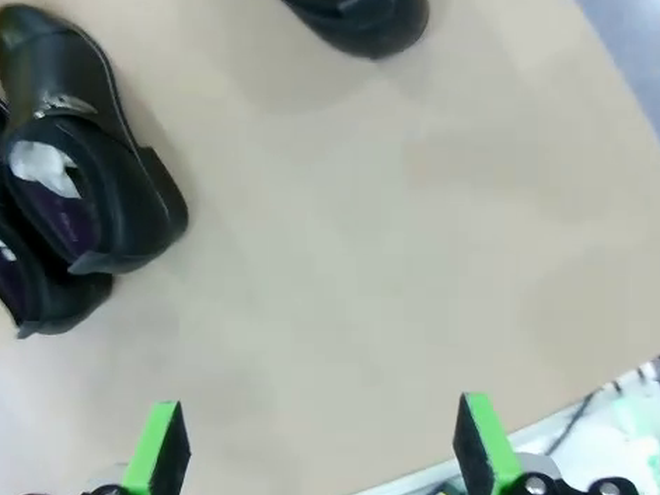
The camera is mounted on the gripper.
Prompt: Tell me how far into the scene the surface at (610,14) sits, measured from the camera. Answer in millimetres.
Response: 980 mm.

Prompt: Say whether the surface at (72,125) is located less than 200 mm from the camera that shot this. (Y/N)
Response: N.

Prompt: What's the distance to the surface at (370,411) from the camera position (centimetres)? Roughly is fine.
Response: 40 cm.

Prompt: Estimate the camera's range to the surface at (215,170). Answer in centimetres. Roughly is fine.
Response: 37 cm.

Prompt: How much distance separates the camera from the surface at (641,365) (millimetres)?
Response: 327 mm.

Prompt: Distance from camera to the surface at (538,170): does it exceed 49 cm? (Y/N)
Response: N.

